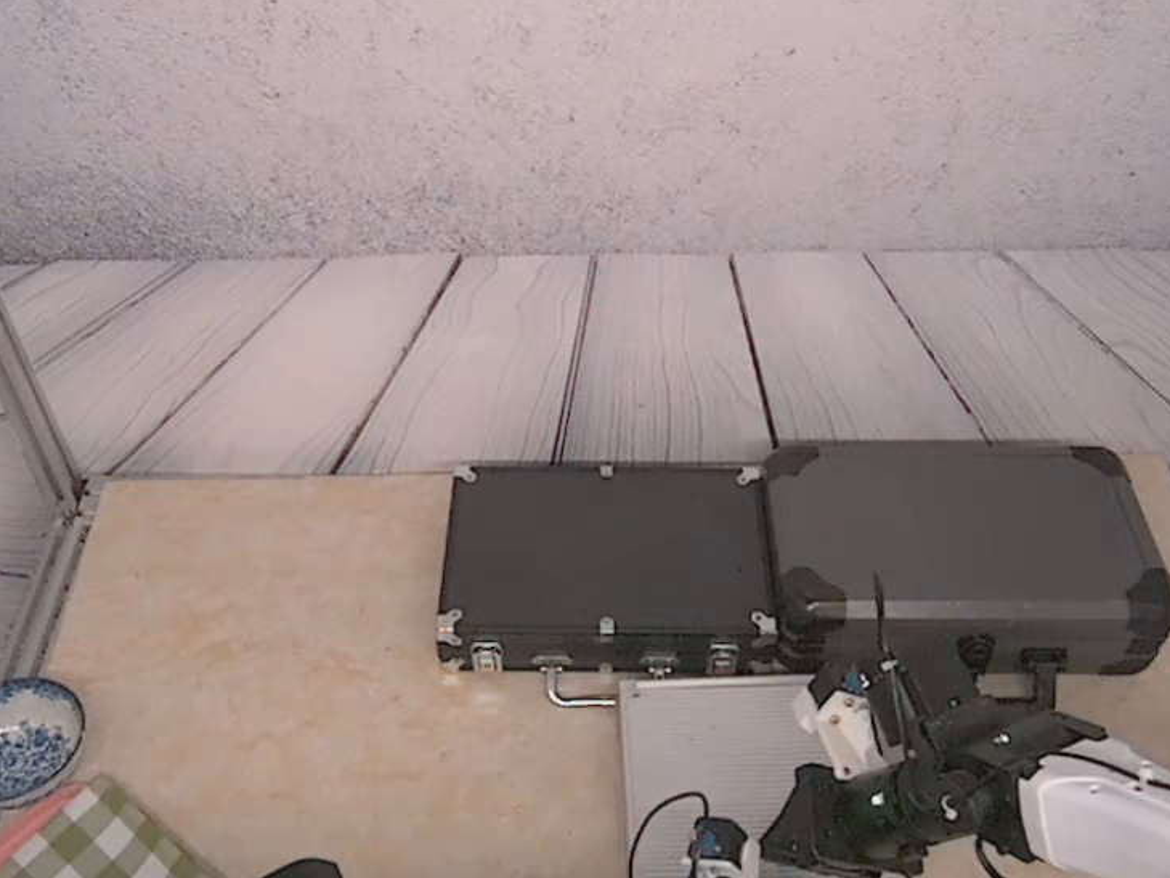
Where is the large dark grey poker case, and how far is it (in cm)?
(930, 544), 109.3 cm
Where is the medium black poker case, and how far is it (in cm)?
(581, 577), 107.8 cm
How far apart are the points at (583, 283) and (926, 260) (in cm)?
30.9
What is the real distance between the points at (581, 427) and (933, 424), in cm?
35.3
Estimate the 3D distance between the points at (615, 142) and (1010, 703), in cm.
57.9
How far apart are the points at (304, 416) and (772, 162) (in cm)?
51.9
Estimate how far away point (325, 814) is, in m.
0.997
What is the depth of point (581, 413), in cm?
121.1
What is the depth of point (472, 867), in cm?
95.9
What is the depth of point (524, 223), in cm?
105.7
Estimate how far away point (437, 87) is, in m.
0.966
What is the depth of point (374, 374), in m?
1.178
